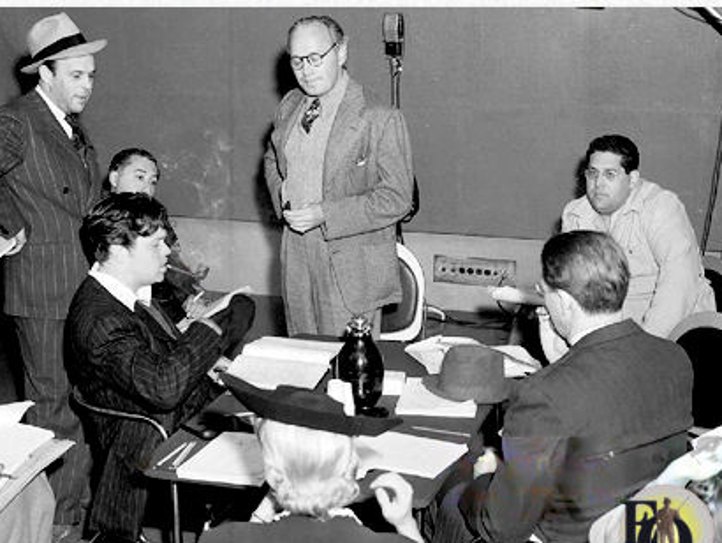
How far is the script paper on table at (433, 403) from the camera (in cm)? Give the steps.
Edge pixels: (396, 402), (477, 406)
Actual span ≈ 24.1 cm
Apparent span = sqrt((477 - 396)^2 + (406 - 402)^2) = 81 px
Focal length ≈ 1050 px
Depth = focal length * actual span / apparent span = 1050 * 24.1 / 81 = 312.4 cm
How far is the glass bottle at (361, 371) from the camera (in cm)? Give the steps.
Edge pixels: (363, 316), (355, 411)
Actual span ≈ 29.6 cm
Apparent span = sqrt((363 - 355)^2 + (411 - 316)^2) = 95 px
Depth = focal length * actual span / apparent span = 1050 * 29.6 / 95 = 327.2 cm
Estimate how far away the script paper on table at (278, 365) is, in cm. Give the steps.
Edge pixels: (233, 360), (330, 368)
Actual span ≈ 32.0 cm
Apparent span = sqrt((330 - 233)^2 + (368 - 360)^2) = 97 px
Depth = focal length * actual span / apparent span = 1050 * 32.0 / 97 = 346.4 cm
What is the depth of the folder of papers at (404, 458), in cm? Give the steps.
Edge pixels: (355, 447), (467, 450)
Actual span ≈ 30.3 cm
Apparent span = sqrt((467 - 355)^2 + (450 - 447)^2) = 112 px
Depth = focal length * actual span / apparent span = 1050 * 30.3 / 112 = 284.1 cm
